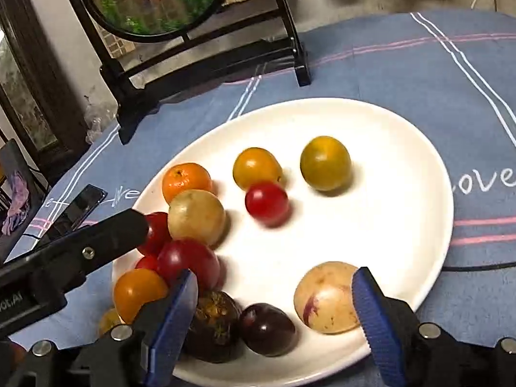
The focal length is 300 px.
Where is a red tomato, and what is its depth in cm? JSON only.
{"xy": [266, 199], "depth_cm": 20.1}
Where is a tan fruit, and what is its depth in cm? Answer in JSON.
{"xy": [322, 295], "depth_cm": 13.4}
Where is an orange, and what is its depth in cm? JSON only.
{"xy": [180, 177], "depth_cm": 24.1}
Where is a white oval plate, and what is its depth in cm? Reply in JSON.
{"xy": [392, 223], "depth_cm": 18.2}
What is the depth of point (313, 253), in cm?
19.1
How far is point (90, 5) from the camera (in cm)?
36.7
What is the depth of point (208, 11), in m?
0.392
